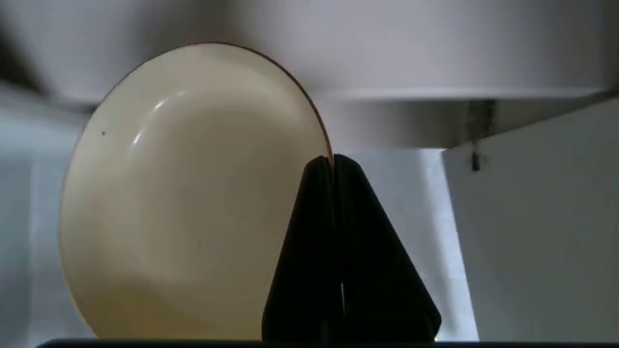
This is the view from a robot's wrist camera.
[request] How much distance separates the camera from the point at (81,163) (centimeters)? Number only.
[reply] 17
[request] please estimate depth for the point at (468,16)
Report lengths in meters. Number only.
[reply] 0.22
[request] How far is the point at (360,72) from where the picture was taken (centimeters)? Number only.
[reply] 23
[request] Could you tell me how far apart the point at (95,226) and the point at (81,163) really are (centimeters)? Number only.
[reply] 4
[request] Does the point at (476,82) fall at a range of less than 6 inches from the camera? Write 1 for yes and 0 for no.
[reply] 0
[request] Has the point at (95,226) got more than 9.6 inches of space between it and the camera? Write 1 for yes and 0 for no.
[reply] 0
